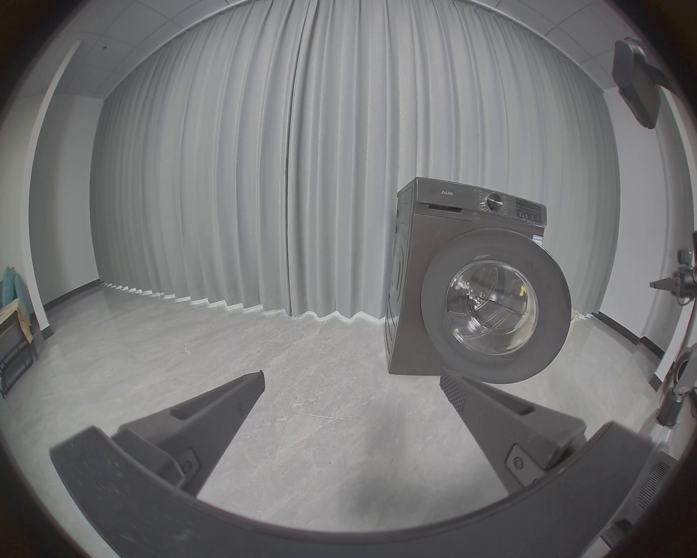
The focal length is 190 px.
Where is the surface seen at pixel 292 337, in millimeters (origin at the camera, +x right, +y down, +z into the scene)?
(-330, 357, 1088)

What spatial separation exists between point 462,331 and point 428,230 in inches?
17.85

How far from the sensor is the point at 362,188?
41.96 inches

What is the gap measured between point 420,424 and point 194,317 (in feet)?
5.191

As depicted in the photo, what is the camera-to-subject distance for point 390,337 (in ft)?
2.851

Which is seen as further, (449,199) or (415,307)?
(415,307)

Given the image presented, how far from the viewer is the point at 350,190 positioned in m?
1.036

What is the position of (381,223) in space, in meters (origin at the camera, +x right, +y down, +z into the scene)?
(0.203, -0.327, 1.095)

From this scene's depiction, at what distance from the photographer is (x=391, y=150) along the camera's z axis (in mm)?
944

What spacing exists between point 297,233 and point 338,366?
81.0 cm

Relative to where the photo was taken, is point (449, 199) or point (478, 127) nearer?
point (449, 199)

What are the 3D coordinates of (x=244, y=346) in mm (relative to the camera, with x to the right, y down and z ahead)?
(-586, 390, 962)

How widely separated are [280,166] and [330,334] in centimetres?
107.2

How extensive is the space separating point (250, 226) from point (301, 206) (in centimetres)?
38.5

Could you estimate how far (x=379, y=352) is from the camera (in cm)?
99.0

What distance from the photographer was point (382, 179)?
1.012 meters

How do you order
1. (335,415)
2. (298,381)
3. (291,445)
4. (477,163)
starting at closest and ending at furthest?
(291,445), (335,415), (298,381), (477,163)

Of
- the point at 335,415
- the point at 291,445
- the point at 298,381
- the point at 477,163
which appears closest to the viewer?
the point at 291,445

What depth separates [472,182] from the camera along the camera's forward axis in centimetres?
95.8

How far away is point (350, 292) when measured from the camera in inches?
49.12

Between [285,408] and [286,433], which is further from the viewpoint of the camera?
[285,408]

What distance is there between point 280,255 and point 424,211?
0.924 meters

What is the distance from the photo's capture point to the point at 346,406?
2.173ft
